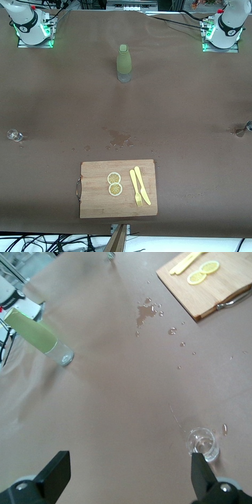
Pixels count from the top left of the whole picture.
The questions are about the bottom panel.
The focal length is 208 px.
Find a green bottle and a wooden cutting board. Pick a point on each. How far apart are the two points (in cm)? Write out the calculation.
Green bottle: pixel (38, 336), depth ≈ 64.6 cm
Wooden cutting board: pixel (241, 279), depth ≈ 53.7 cm
Offset in the image plane ≈ 60.2 cm
Depth offset = 64.6 - 53.7 = 10.9 cm
Straight-line distance = √(offset in the image plane² + depth offset²) = √(60.2² + 10.9²) = 61.2 cm
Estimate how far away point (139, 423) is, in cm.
48.3
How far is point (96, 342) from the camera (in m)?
0.735
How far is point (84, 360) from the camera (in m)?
0.712
